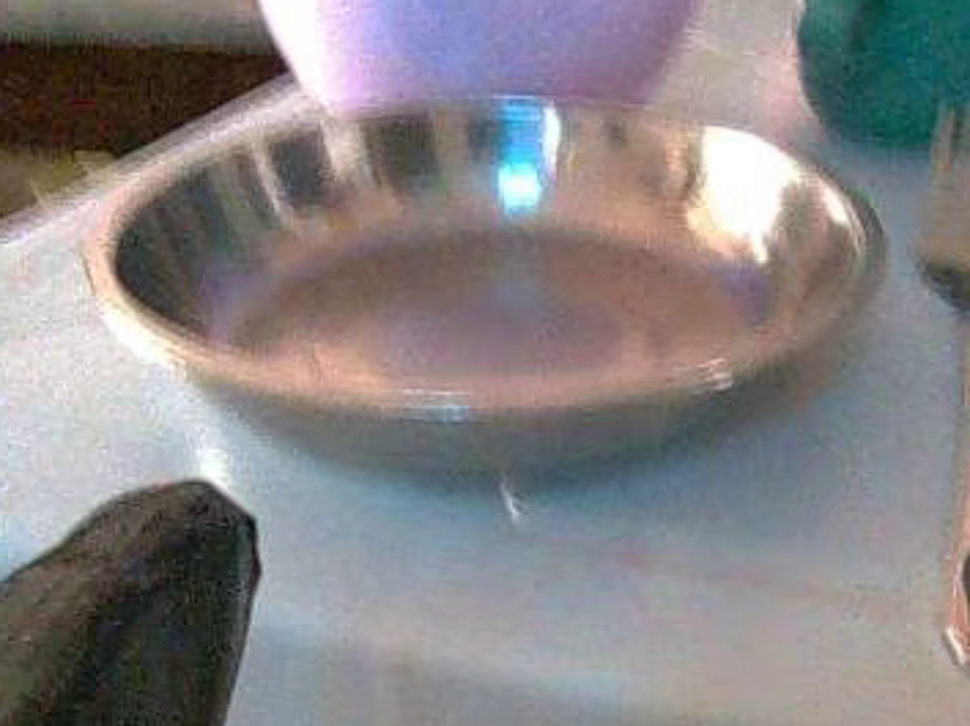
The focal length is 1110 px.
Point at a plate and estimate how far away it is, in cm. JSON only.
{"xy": [483, 286], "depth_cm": 26.4}
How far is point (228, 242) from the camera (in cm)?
24.8
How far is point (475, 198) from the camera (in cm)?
28.7
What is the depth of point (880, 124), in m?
0.344
